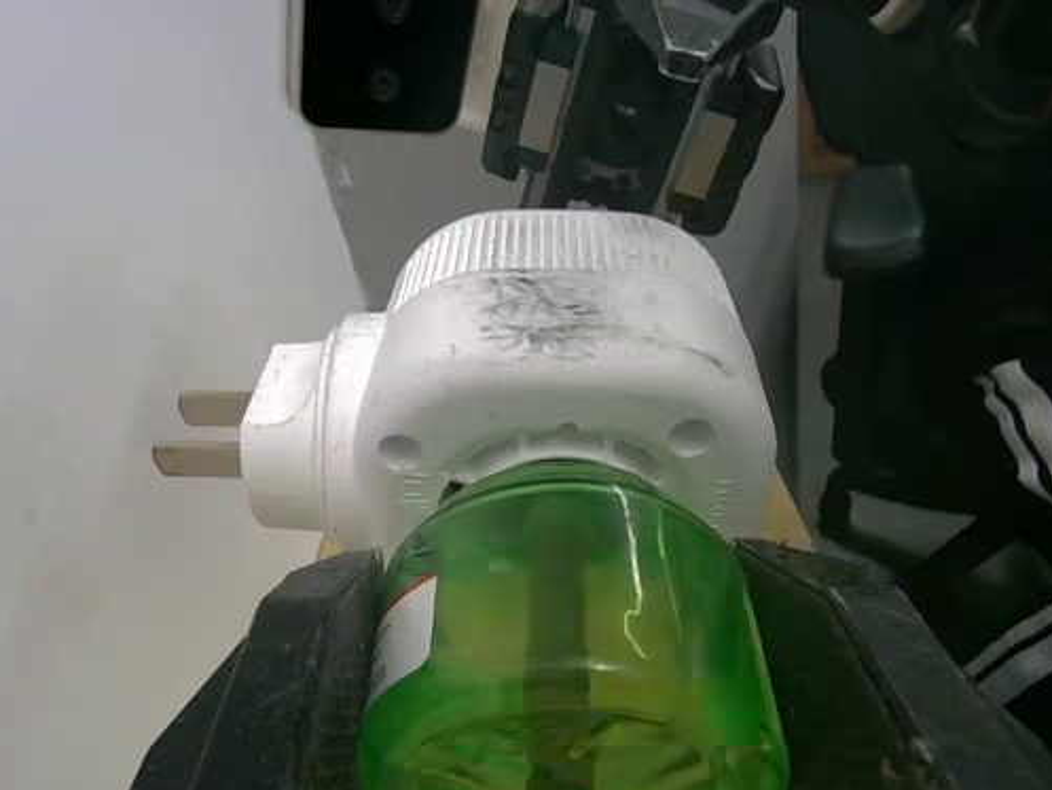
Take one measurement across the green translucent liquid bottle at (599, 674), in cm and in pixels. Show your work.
Actual size ≈ 3.7 cm
Endpoints: (373, 674), (765, 674)
Size in the image = 765 - 373 = 392 px
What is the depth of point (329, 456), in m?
0.107
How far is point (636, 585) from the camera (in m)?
0.075
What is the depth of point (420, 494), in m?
0.101
